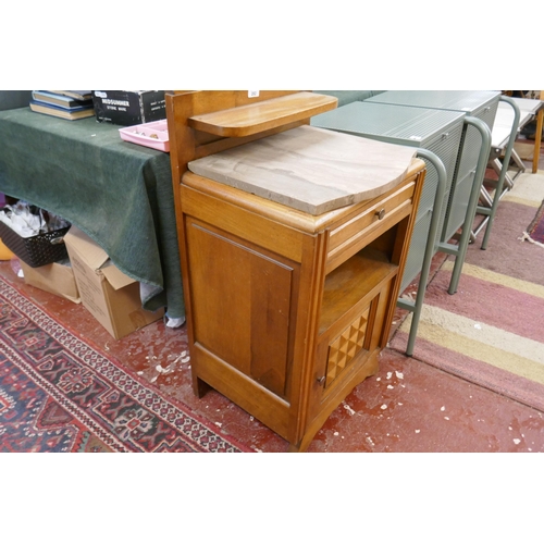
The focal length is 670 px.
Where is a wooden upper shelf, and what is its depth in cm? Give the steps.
Pixel: (263, 114)
Opposite edges: (190, 126), (337, 100)
Size in pixels = √((337 - 190)² + (126 - 100)²) = 149 px
Actual size ≈ 32.7 cm
Distance = focal length · actual size / size in pixels = 670 · 32.7 / 149 = 147.0 cm
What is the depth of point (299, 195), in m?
1.340
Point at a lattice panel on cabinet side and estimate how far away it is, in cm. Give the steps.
Pixel: (346, 347)
Opposite edges: (325, 386), (368, 309)
Size in pixels = √((368 - 325)² + (386 - 309)²) = 88 px
Actual size ≈ 22.5 cm
Distance = focal length · actual size / size in pixels = 670 · 22.5 / 88 = 171.3 cm
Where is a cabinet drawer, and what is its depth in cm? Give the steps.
Pixel: (368, 225)
Opposite edges: (326, 258), (415, 185)
Size in pixels = √((415 - 326)² + (258 - 185)²) = 115 px
Actual size ≈ 25.3 cm
Distance = focal length · actual size / size in pixels = 670 · 25.3 / 115 = 147.4 cm
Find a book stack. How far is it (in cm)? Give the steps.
Pixel: (63, 103)
Opposite edges: (31, 100), (93, 107)
Size in pixels = √((93 - 31)² + (107 - 100)²) = 62 px
Actual size ≈ 19.1 cm
Distance = focal length · actual size / size in pixels = 670 · 19.1 / 62 = 206.4 cm
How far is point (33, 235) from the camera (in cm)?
211.4
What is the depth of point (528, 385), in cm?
193.3
